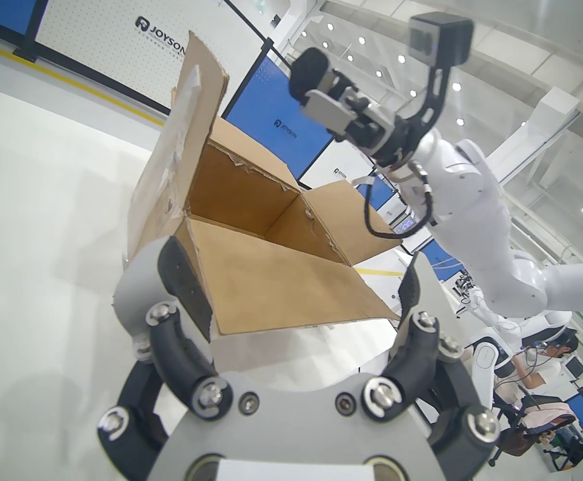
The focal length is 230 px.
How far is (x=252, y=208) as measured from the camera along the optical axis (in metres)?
0.523

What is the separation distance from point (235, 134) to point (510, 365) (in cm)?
222.1

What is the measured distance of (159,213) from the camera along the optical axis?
0.787 feet

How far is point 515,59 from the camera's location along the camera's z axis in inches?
140.21

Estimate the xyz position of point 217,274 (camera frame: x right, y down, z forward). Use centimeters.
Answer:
(-5.7, 2.6, 17.7)

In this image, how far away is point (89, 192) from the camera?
353 mm

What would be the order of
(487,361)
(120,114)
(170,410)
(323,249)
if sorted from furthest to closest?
(120,114)
(487,361)
(323,249)
(170,410)

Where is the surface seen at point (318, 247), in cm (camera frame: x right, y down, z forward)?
(5.7, 1.6, 47.7)

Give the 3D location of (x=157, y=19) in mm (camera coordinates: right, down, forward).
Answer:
(-1033, -1685, 1655)

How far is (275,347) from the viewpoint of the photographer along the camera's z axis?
387mm

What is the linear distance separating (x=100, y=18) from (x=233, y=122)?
4.273ft

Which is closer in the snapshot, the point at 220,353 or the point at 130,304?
the point at 130,304

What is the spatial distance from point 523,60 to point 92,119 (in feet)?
20.593

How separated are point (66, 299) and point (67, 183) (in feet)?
0.667

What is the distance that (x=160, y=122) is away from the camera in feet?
6.908

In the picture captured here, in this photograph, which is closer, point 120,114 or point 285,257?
point 285,257

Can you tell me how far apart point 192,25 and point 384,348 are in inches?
101.39

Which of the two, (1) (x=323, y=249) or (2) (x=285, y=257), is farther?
(1) (x=323, y=249)

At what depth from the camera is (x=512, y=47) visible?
3573 mm

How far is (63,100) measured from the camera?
1.411m

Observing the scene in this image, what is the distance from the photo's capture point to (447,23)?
0.167m

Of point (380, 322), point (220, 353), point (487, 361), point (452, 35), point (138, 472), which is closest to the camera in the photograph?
point (138, 472)

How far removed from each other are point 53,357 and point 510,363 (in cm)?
229.6
